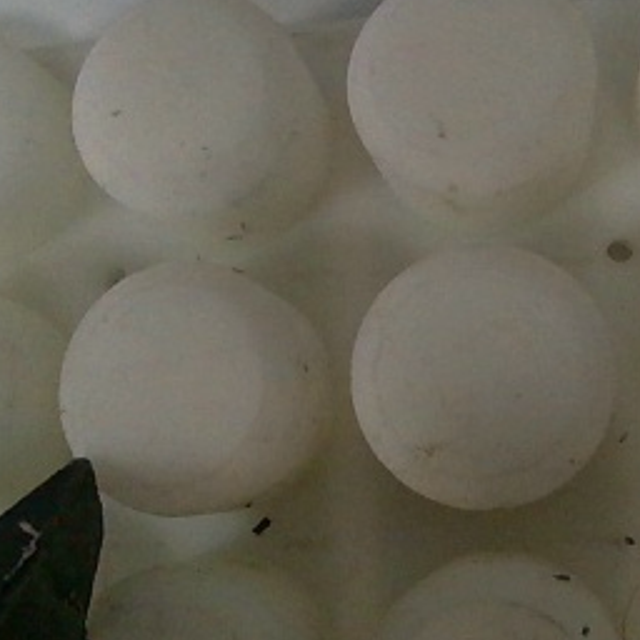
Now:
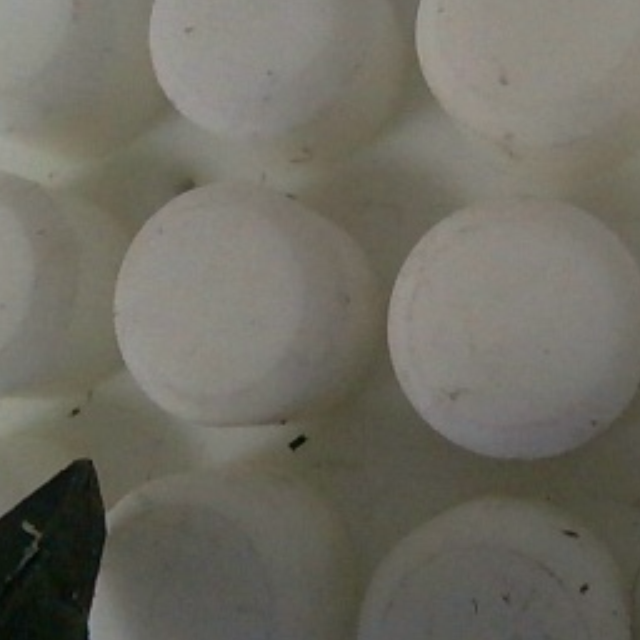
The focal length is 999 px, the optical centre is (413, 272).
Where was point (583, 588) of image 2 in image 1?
moved
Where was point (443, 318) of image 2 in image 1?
moved
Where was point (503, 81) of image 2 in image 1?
moved
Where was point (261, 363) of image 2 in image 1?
moved
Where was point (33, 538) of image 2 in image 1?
on the gripper
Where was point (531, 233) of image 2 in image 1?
moved
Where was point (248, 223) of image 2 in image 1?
moved
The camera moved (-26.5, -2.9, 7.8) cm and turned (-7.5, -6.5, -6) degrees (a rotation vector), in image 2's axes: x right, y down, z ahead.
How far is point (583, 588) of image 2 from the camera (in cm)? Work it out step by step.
Match in image 1: it moved, so can't triangulate
Depth by eye ≈ 9.1 cm
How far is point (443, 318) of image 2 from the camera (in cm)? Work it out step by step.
Match in image 1: it moved, so can't triangulate
Depth by eye ≈ 9.4 cm
